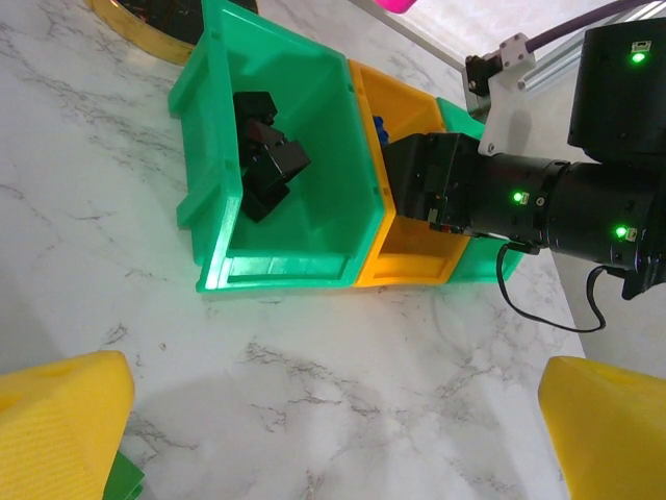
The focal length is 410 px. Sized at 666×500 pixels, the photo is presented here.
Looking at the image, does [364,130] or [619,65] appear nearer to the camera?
[619,65]

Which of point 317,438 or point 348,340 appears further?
point 348,340

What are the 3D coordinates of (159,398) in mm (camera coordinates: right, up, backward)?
(-97, -85, -229)

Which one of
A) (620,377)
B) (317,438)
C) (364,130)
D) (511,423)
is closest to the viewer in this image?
(620,377)

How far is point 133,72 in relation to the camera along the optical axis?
0.29 meters

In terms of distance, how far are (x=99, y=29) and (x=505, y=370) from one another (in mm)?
496

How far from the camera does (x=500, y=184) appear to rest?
0.26m

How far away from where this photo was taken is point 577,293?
663mm

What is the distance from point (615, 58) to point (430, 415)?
0.967 feet

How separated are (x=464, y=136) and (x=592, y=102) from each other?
0.08m

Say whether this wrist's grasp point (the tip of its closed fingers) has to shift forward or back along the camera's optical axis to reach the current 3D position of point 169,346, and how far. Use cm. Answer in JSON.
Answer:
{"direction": "forward", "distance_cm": 14.7}

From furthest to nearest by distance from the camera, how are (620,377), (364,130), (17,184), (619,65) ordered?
(364,130), (17,184), (619,65), (620,377)

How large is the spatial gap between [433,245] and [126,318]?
271mm

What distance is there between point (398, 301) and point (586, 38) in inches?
9.74

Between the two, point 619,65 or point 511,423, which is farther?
point 511,423

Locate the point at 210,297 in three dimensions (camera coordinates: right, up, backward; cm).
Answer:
(-8.0, -3.2, -26.9)

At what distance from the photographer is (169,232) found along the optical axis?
266 millimetres

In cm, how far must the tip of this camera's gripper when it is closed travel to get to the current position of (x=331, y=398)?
22.1

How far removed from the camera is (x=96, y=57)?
27.6cm

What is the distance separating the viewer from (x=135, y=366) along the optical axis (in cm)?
22.7

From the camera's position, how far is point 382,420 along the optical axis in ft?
1.06

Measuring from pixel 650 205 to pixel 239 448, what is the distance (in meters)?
0.26

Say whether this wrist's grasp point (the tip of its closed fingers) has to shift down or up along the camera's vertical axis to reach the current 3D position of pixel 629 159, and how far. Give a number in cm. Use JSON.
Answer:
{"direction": "up", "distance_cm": 7.4}

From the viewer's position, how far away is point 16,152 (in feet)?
0.74

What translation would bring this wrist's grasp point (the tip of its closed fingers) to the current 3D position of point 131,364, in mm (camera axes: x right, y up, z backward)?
(-113, -35, -131)

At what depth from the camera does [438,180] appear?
0.27 meters

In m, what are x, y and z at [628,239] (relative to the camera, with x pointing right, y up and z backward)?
(0.150, 0.005, -0.204)
